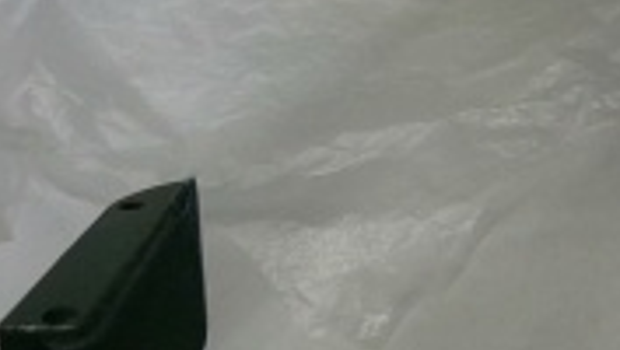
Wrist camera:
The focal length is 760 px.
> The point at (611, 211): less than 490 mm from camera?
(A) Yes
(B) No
A
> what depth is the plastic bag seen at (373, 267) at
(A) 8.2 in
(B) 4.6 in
A
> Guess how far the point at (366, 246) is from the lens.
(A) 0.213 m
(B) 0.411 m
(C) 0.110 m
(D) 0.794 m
A
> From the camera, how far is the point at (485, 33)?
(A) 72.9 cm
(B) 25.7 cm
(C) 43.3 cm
B
